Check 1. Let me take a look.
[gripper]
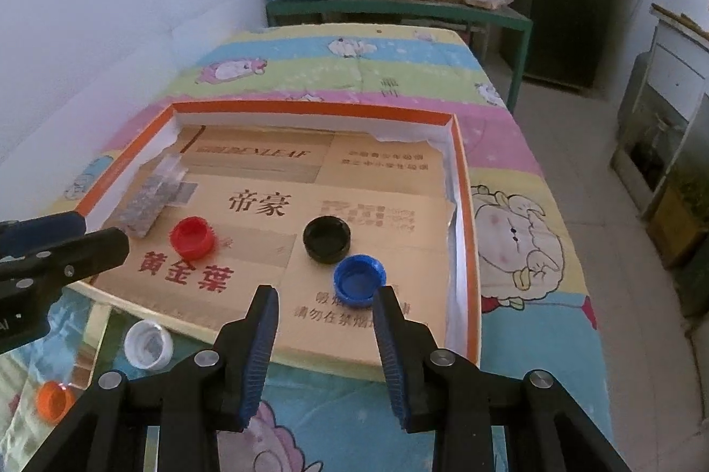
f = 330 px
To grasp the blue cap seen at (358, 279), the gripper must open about 0.031 metres.
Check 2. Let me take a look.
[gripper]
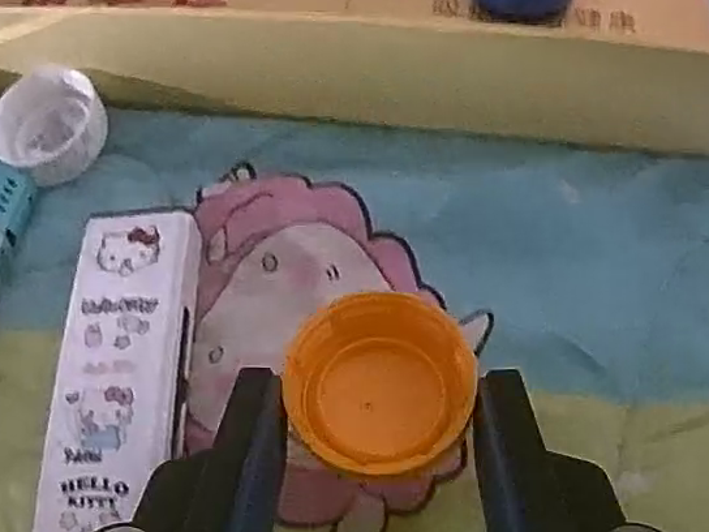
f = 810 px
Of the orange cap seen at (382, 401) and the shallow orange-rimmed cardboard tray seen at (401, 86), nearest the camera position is the orange cap.
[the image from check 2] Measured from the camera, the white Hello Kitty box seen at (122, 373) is 0.143 metres away.
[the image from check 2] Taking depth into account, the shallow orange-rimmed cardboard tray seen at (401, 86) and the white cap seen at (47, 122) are 0.090 metres apart.
